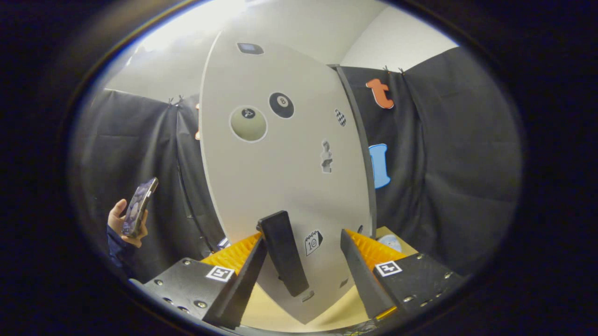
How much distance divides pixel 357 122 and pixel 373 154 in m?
0.662

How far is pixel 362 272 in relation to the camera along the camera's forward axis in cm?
7.5

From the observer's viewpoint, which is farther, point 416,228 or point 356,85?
point 416,228

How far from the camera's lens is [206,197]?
73.8cm

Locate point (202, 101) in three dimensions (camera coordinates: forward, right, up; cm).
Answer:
(10.7, -9.7, 8.1)

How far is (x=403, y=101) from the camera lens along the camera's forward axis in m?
0.853

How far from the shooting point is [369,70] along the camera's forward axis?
0.817m

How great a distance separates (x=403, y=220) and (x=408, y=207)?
0.423 ft

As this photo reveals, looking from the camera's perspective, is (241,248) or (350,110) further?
(350,110)

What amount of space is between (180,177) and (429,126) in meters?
1.703

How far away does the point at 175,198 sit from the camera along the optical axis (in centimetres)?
62.5

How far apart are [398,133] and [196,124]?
134.6 centimetres

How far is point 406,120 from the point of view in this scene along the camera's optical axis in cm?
87.0

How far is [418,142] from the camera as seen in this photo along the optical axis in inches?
34.87

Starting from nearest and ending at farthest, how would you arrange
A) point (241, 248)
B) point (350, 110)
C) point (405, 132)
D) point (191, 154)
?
point (241, 248), point (350, 110), point (191, 154), point (405, 132)

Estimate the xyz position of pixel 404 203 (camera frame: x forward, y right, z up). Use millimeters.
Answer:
(968, 779, -259)

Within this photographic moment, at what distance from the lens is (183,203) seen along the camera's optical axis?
2.196ft

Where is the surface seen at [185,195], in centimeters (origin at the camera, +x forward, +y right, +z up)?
(68.1, -67.3, -14.2)

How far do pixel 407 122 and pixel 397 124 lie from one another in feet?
0.335

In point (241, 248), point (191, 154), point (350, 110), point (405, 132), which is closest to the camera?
point (241, 248)

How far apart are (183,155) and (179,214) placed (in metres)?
0.393

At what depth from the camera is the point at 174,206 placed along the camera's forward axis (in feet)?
1.972
